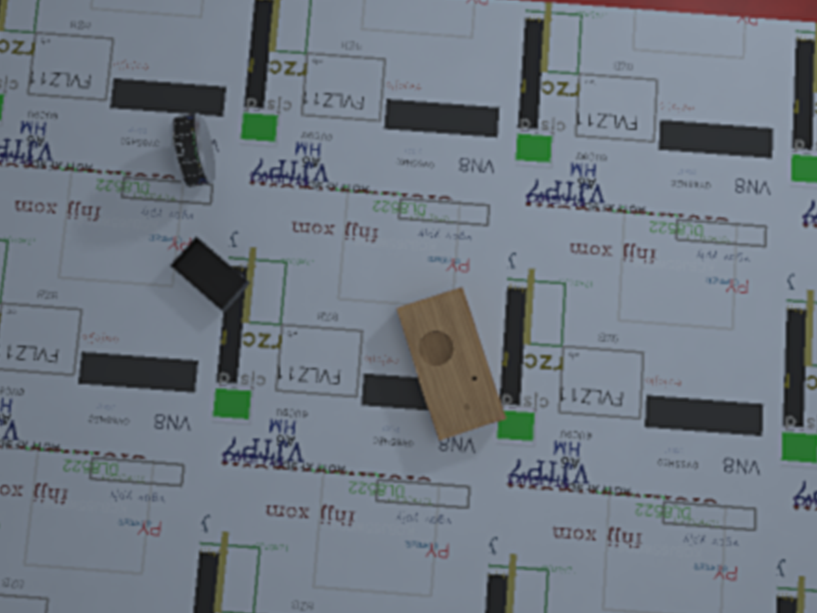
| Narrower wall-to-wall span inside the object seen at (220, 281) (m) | 0.043 |
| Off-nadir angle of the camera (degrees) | 5 |
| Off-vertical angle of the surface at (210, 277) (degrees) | 89 |
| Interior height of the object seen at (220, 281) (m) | 0.018 |
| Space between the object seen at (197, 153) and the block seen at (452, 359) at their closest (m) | 0.269 |
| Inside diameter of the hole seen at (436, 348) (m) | 0.042 |
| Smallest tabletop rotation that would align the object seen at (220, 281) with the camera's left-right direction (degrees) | 41 |
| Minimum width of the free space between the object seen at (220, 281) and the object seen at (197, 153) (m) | 0.059 |
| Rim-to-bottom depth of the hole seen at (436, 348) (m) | 0.021 |
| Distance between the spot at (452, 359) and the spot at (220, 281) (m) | 0.301 |
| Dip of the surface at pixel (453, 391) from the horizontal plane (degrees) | 0 |
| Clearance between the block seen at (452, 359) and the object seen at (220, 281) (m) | 0.182 |
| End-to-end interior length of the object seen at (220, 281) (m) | 0.080 |
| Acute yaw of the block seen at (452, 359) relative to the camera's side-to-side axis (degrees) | 72 |
